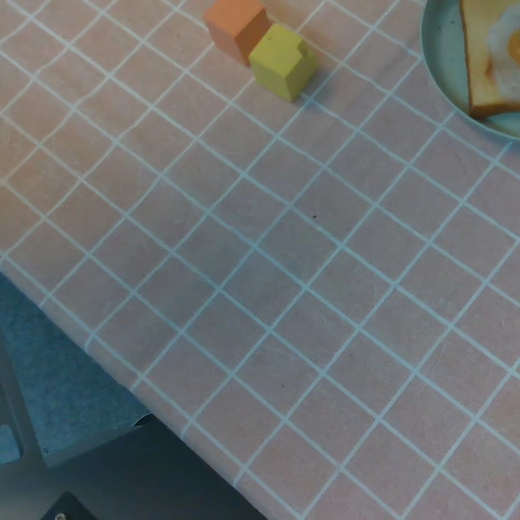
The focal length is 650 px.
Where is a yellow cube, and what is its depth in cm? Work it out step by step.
Pixel: (283, 60)
Opposite edges: (258, 44), (308, 81)
Span in pixels = sqrt((308 - 258)^2 + (81 - 44)^2) = 62 px
Actual span: about 4.6 cm
Depth = focal length * actual span / span in pixels = 650 * 4.6 / 62 = 48.2 cm
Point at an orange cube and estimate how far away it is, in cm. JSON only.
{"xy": [238, 24], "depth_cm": 49.8}
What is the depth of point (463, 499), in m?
0.409
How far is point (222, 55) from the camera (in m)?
0.533
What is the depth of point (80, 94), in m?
0.536
